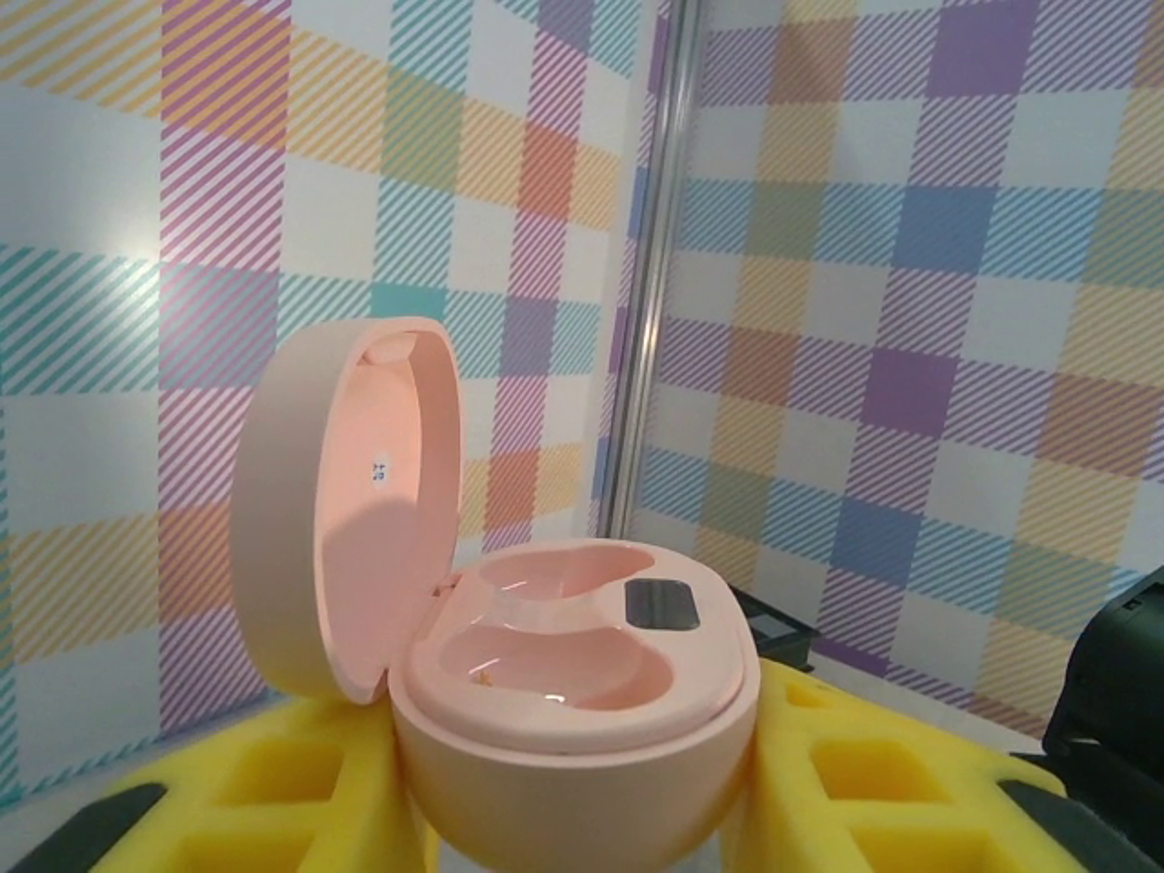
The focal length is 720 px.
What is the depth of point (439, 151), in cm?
64.3
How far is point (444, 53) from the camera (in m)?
0.624
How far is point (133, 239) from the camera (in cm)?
46.0
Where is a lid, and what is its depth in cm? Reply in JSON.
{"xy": [346, 495], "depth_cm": 8.3}
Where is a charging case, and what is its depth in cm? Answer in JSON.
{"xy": [571, 681], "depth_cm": 7.5}
